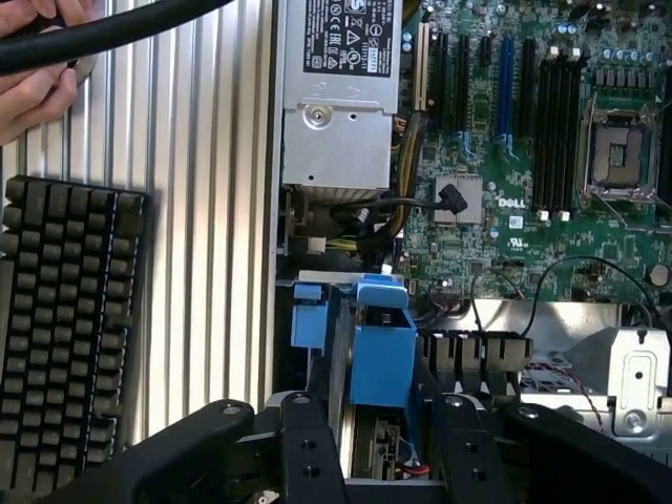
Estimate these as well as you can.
Which object, the keyboard located at (62, 314) or the disk located at (380, 356), has more distance to the camera? Answer in a sentence.

Of the two, the keyboard located at (62, 314) and the disk located at (380, 356), the farther is the keyboard.

If I'm looking through this camera, how far away is the surface at (88, 223) (centimetres)? Answer in a sentence.

The camera is separated from the surface at (88, 223) by 36.8 cm.

From the disk located at (380, 356), how far is the keyboard located at (62, 314) (centimetres)? Answer in a sentence.

Between the disk located at (380, 356) and the keyboard located at (62, 314), the distance is 35.5 cm.

Is the surface at (506, 212) less than 19 cm away from where the picture was taken? (Y/N)

N

In this picture, how far from the camera is the surface at (81, 381) (centimetres)? Answer in a sentence.

Along the camera's viewing axis, the surface at (81, 381) is 37.6 cm out.

